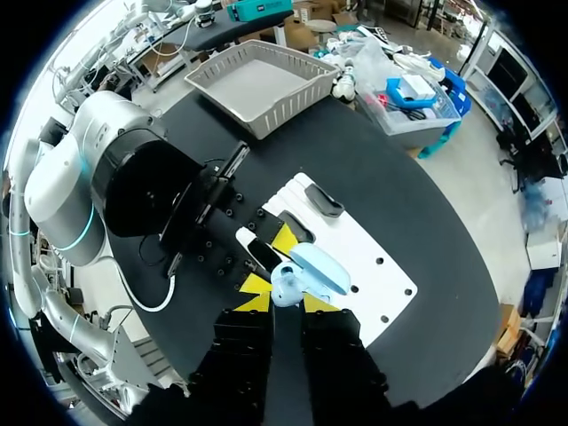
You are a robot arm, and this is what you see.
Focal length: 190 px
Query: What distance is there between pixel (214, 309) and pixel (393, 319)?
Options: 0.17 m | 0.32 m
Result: 0.32 m
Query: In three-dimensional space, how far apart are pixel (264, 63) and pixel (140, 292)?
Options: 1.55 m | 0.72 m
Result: 0.72 m
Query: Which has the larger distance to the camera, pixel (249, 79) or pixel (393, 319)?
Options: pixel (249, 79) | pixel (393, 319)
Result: pixel (249, 79)
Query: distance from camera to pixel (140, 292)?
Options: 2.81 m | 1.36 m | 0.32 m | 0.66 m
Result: 0.32 m
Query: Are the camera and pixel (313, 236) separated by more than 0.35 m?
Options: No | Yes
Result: No
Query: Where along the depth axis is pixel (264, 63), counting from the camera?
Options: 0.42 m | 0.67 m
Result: 0.42 m
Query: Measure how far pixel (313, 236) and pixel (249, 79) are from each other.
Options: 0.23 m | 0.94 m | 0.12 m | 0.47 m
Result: 0.47 m
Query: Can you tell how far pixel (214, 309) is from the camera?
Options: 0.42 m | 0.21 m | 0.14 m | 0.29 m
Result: 0.29 m
